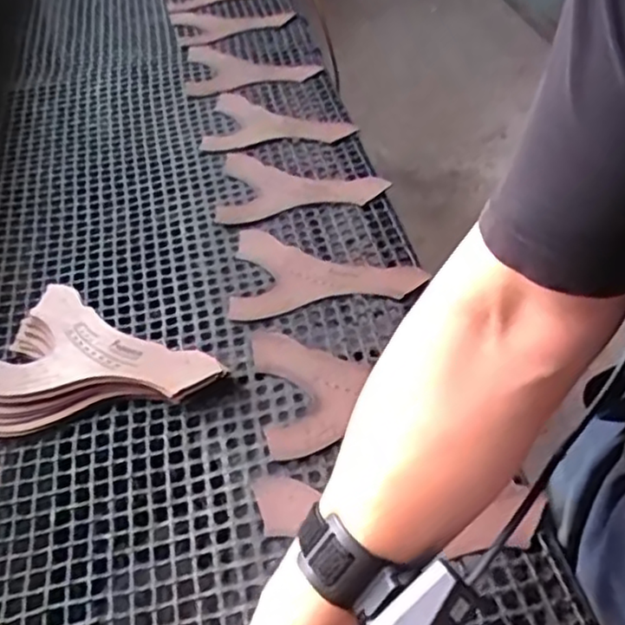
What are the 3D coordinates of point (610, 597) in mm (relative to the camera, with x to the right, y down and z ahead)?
(194, 186, 466)

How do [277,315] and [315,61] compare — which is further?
[315,61]

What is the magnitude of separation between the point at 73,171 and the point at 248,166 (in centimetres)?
25.4

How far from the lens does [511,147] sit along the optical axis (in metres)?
2.192

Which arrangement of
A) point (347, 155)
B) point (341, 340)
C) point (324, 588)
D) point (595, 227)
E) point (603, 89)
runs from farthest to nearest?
point (347, 155), point (341, 340), point (324, 588), point (595, 227), point (603, 89)

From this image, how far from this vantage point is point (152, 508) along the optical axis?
2.013ft

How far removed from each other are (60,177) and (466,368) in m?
0.771

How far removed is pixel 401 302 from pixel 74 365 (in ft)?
1.138

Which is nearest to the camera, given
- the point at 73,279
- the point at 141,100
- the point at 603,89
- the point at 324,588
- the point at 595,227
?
the point at 603,89

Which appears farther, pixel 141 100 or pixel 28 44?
pixel 28 44

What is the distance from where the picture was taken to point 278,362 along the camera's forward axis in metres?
0.710

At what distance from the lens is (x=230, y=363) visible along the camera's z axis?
2.336 ft

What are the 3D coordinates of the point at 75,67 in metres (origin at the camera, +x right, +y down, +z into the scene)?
(-0.429, -0.444, 1.209)

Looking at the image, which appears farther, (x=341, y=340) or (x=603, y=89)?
(x=341, y=340)

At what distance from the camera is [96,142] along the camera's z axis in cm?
103.1

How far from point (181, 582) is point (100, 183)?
596 millimetres

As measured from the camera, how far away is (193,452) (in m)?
0.646

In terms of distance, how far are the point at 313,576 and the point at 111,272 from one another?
53.4cm

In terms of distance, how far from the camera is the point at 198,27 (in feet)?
4.206

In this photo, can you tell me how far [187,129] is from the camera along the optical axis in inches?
41.29

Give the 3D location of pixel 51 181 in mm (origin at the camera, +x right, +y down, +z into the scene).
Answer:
(-367, -184, 946)

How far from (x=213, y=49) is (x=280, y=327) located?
682 millimetres

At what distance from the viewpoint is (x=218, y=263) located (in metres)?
0.832
